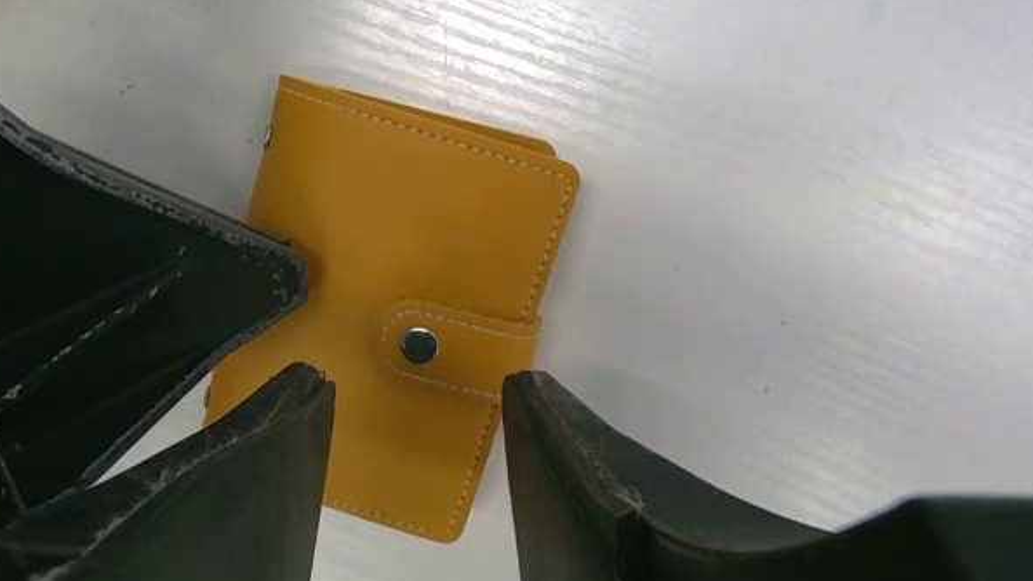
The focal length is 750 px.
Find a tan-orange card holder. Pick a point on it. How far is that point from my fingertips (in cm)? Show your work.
Where the fingertips would meet: at (414, 388), depth ≈ 14.9 cm
Tan-orange card holder: at (414, 199), depth ≈ 18.3 cm
Forward = object depth − fingertip depth = 18.3 − 14.9 = 3.4 cm
Right of the fingertips ≈ -0.1 cm
Down from the fingertips ≈ -4.2 cm
Distance = √(forward² + right² + down²) = √(3.4² + (-0.1)² + (-4.2)²) = 5.4 cm
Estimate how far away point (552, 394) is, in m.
0.125
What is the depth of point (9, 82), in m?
0.205
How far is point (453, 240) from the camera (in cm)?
18.4
